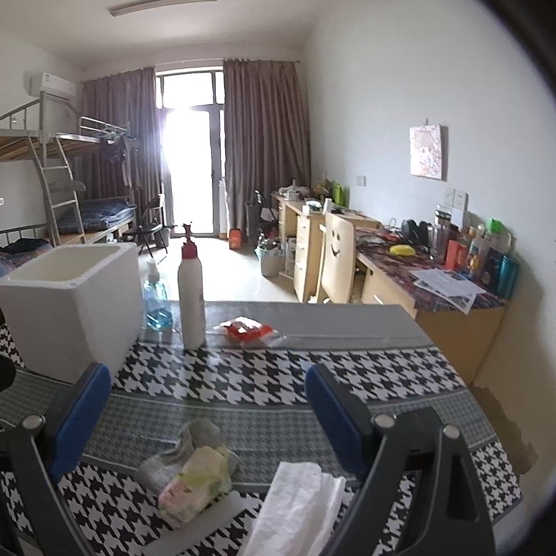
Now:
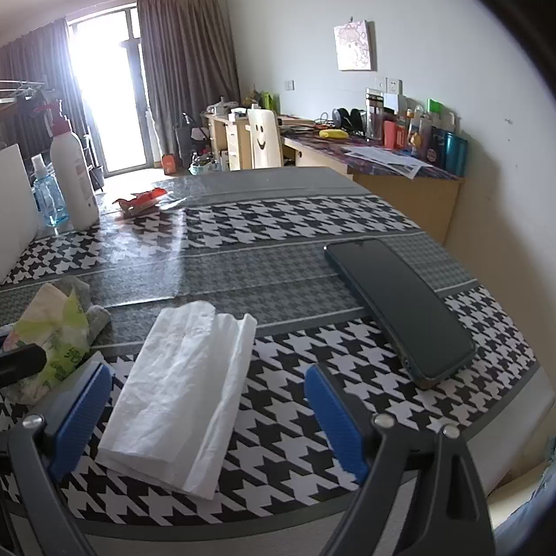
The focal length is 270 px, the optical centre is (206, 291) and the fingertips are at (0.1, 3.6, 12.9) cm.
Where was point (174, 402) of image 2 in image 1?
[297, 533]
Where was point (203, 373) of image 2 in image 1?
[312, 514]
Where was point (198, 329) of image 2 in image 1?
[311, 485]
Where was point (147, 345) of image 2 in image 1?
[273, 491]
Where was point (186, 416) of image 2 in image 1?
[302, 540]
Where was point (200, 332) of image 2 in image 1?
[313, 487]
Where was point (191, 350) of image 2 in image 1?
[307, 500]
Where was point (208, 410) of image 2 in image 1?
[313, 536]
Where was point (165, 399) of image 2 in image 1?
[290, 530]
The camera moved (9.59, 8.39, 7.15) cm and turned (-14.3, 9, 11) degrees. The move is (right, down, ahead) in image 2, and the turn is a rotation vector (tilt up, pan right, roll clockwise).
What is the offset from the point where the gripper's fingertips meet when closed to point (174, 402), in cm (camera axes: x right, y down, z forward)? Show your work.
In image 1: (297, 533)
Lens distortion: too large to triangulate
Estimated depth ≈ 12.9 cm
Right of the camera ≈ -1.6 cm
Down from the camera ≈ 5.7 cm
Offset = (right, down, depth) − fingertips = (-1.6, 5.7, 12.9) − (0.1, 3.6, 12.9) = (-1.7, 2.1, 0.0) cm
Between the fingers? no
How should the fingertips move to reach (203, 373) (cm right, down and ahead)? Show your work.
In image 1: (312, 514)
Lens distortion: too large to triangulate
Estimated depth ≈ 14.3 cm
Right of the camera ≈ -0.2 cm
Down from the camera ≈ 4.5 cm
Offset = (right, down, depth) − fingertips = (-0.2, 4.5, 14.3) − (0.1, 3.6, 12.9) = (-0.3, 0.9, 1.4) cm
Between the fingers? maybe
